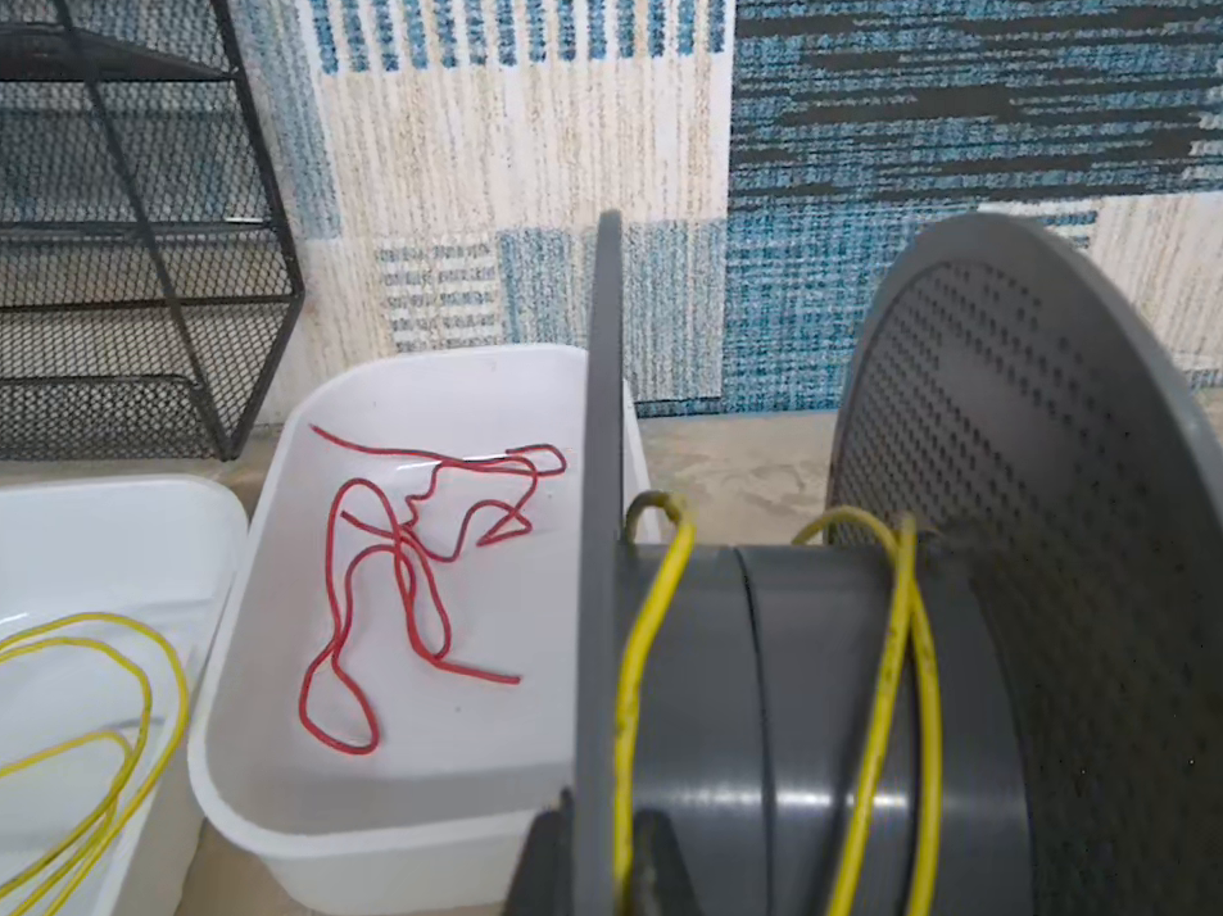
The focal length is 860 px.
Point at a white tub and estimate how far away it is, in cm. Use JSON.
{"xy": [303, 810], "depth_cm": 30.8}
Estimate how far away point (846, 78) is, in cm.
44.5
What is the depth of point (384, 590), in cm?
39.2
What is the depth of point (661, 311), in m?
0.51
